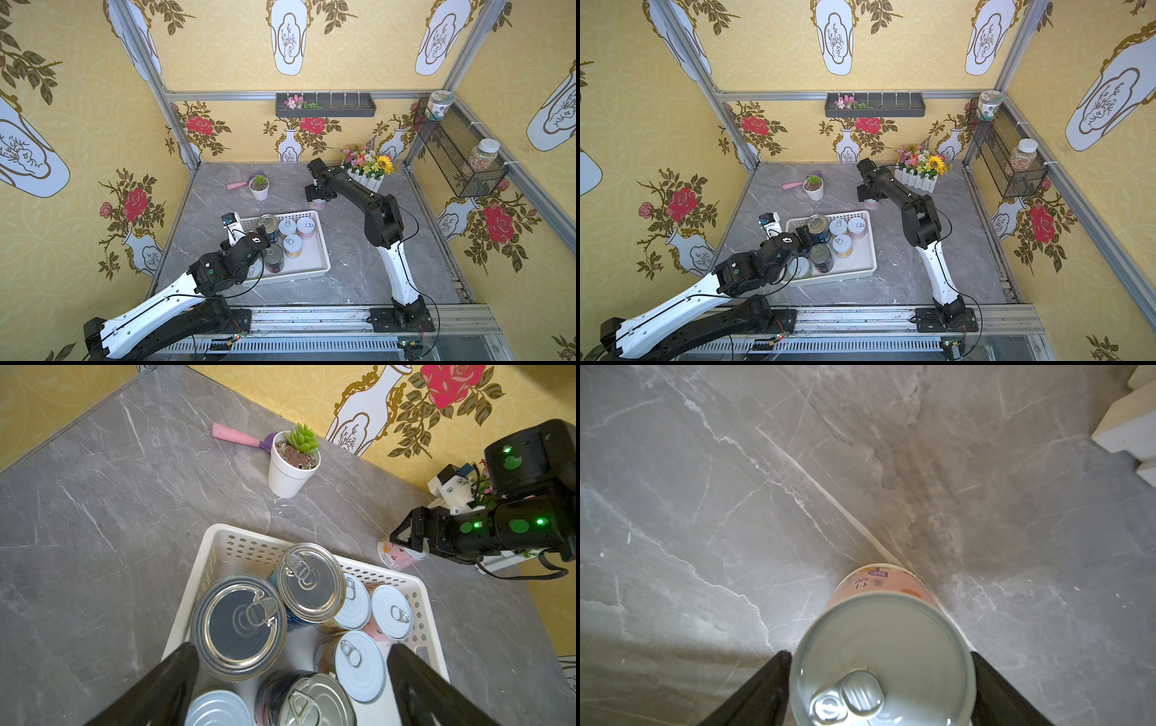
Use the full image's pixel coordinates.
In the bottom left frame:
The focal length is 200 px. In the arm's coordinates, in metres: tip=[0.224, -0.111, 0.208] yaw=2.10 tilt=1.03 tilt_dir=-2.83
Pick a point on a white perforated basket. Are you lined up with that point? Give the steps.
White perforated basket: pixel (249, 549)
Where the gripper would land if lowered straight down: (251, 659)
Error right in the image: about -0.004 m
Error up in the image: about 0.128 m
Image right, in the arm's axes = (cos(yaw), sin(yaw)) = (cos(2.10), sin(2.10)) = (-0.505, 0.863)
Image up, in the arm's axes = (-sin(yaw), cos(yaw)) = (-0.863, -0.505)
Move = error right * image right + error up * image up = -0.004 * (-0.505, 0.863) + 0.128 * (-0.863, -0.505) = (-0.108, -0.068) m
New position = tip + move = (0.224, -0.111) + (-0.108, -0.068) = (0.116, -0.179) m
Distance to move = sqrt((-0.108)^2 + (-0.068)^2) = 0.128 m
Lined up (within 0.02 m)? 0.128 >= 0.02, so no
